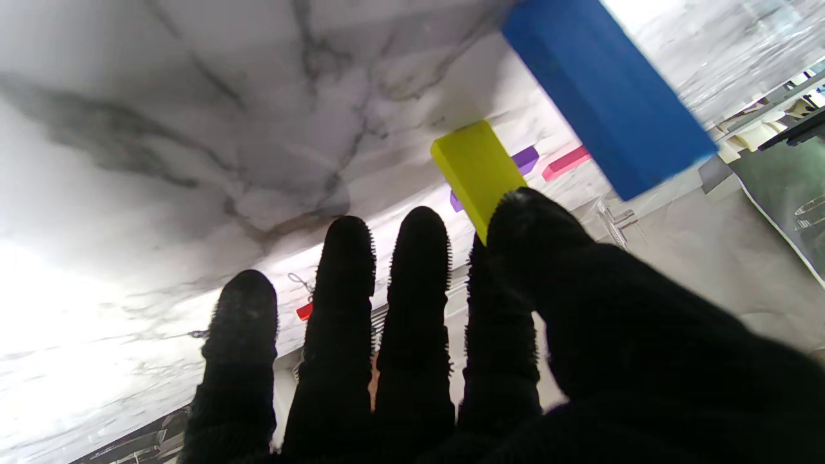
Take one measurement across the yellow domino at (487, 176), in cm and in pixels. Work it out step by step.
Actual size ≈ 2.2 cm
Opposite edges: (455, 195), (513, 161)
Size in pixels = sqrt((513 - 455)^2 + (195 - 161)^2) = 67 px
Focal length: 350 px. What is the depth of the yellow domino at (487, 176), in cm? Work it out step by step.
Distance = focal length * actual size / size in pixels = 350 * 2.2 / 67 = 11.5 cm
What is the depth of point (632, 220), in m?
0.804
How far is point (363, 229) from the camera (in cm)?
11.6
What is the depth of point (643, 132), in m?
0.064
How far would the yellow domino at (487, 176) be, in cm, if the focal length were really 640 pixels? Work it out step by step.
Distance = focal length * actual size / size in pixels = 640 * 2.2 / 67 = 21.0 cm
